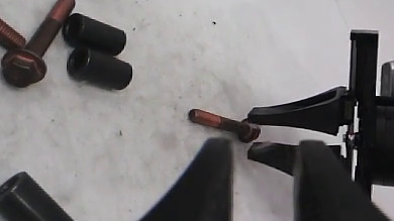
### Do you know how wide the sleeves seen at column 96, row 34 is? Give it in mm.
~16 mm

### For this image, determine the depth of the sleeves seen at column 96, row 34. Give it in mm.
~290 mm

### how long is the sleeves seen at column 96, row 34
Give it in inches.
~1.5 in

